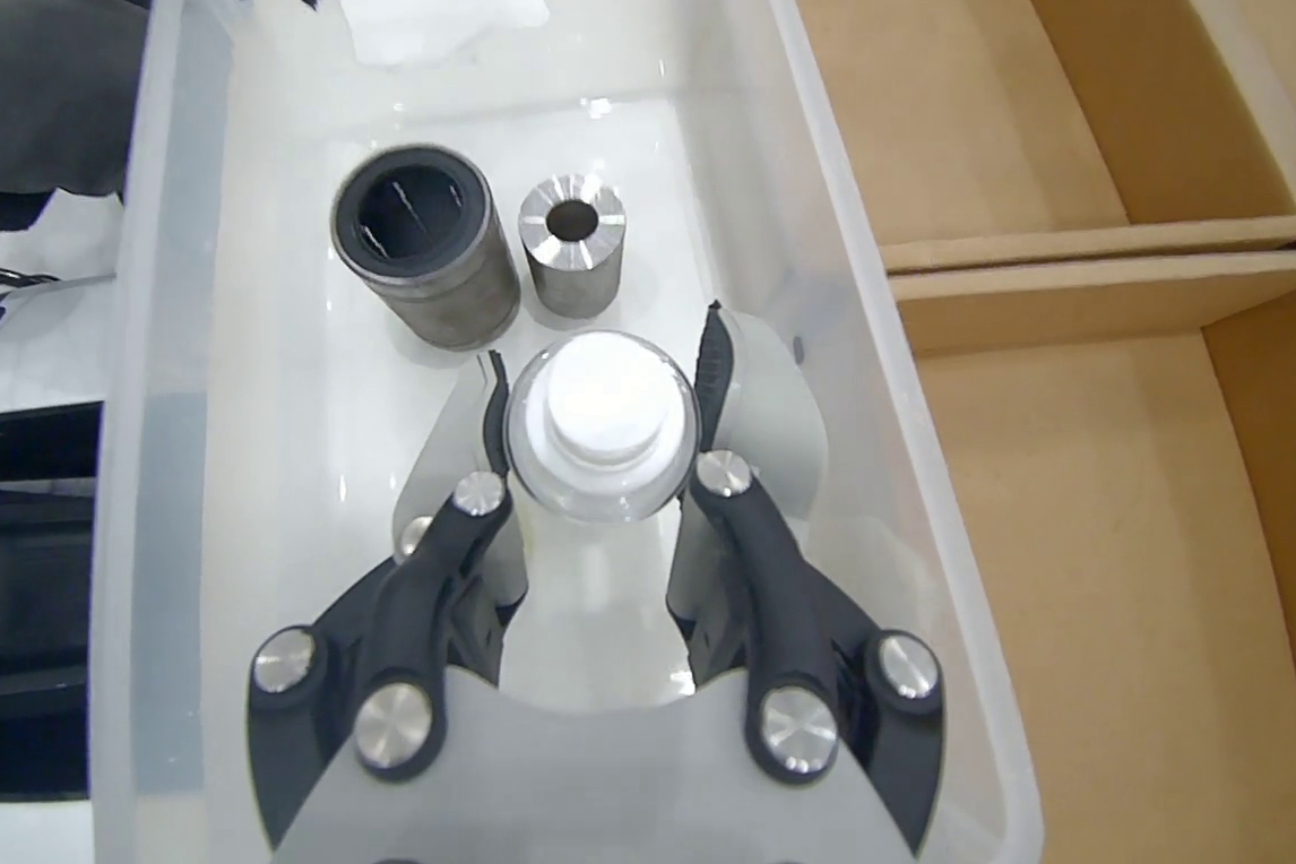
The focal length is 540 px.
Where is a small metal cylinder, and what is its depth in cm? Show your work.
Pixel: (571, 221)
Endpoints: (523, 246), (622, 246)
Span in the image = 622 - 523 = 99 px
True span ≈ 3.4 cm
Depth = focal length · true span / span in the image = 540 · 3.4 / 99 = 18.5 cm
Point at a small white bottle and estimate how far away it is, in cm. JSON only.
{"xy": [576, 507], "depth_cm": 10.4}
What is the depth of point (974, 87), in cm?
27.0
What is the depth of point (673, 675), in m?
0.200
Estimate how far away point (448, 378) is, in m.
0.228
